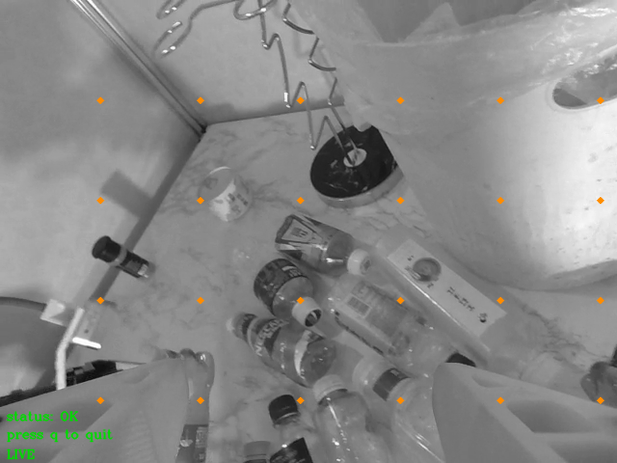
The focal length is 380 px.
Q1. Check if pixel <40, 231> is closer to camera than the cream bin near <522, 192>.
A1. no

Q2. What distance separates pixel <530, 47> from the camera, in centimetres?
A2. The camera is 15.1 cm from pixel <530, 47>.

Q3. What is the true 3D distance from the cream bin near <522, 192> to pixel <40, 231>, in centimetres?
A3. Roughly 77.1 cm.

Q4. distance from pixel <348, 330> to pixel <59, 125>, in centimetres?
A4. approx 66.5 cm

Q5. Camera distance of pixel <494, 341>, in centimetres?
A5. It's about 31.6 cm away.

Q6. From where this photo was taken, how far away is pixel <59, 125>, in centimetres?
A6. About 70.2 cm from the camera.

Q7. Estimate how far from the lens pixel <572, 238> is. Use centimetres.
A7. Estimated at 28.3 cm.

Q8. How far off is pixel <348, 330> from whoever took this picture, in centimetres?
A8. Around 39.7 cm.

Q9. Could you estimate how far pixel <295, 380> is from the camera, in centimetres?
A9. It's roughly 39.6 cm from the lens.

